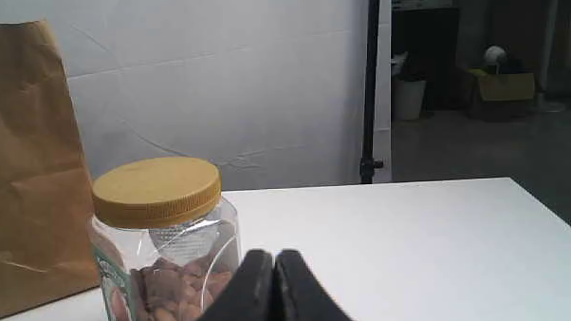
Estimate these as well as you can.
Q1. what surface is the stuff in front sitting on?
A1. It's sitting on a plain white tabletop.

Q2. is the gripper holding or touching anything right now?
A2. No, it looks empty

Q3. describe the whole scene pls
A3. A clear plastic jar with a tan lid, partly filled with brown nut-like pieces, sits on a white table next to a brown paper bag. The dark gripper tips show at the bottom edge. Behind the table there's a pale panel with a black pole, and a dim area with a bin and a cardboard box.

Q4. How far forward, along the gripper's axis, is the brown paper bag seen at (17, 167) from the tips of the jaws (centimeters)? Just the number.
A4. 30.7

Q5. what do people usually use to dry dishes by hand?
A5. A dish towel

